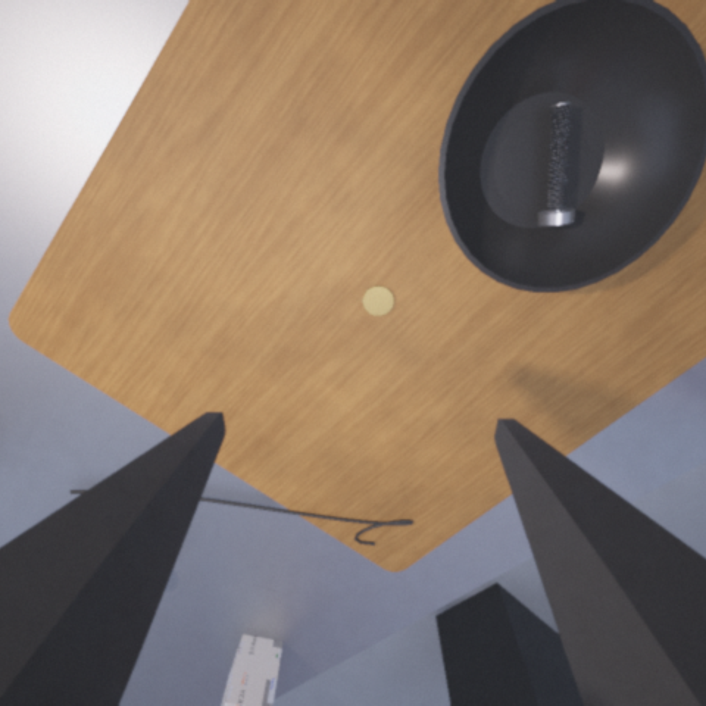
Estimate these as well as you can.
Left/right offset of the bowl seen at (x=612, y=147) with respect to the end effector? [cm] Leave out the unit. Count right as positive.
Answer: 13.7
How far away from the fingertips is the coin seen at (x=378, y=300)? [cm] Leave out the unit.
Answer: 15.3
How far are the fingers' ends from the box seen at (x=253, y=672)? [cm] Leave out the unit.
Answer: 41.5
